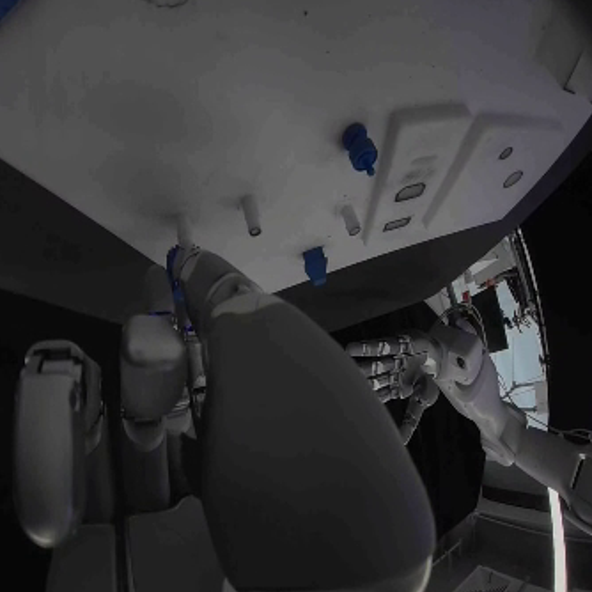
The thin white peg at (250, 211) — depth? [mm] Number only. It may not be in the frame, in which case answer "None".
136

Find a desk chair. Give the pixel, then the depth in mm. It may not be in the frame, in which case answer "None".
None

